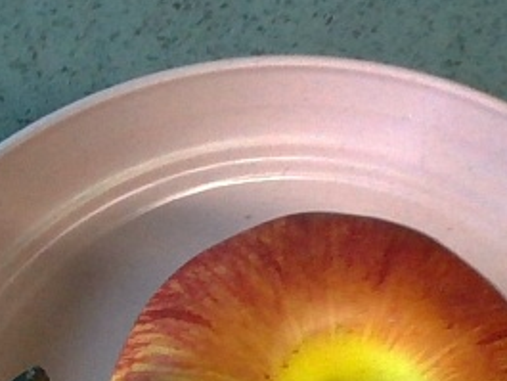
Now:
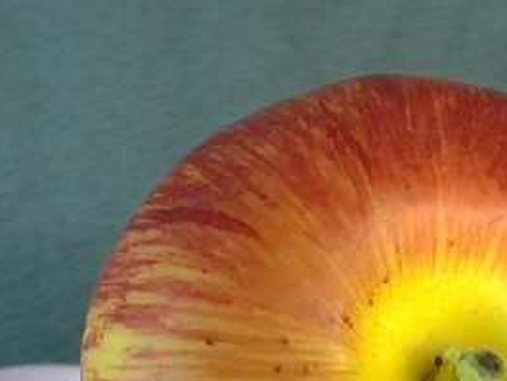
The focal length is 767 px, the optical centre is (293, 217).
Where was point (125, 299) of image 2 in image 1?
moved
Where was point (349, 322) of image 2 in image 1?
moved
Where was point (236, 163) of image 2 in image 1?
moved
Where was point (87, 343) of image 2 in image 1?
moved
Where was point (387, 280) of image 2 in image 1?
moved
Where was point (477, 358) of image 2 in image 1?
moved
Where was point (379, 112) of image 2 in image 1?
moved
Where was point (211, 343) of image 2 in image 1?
moved
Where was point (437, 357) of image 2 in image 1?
moved
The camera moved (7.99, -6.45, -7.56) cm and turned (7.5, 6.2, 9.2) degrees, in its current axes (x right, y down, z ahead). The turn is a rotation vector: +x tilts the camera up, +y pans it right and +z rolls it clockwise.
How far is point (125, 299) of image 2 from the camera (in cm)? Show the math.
In image 1: it moved, so can't triangulate
Estimated depth ≈ 7.3 cm
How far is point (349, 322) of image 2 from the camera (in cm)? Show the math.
In image 1: it moved, so can't triangulate
Estimated depth ≈ 7.1 cm
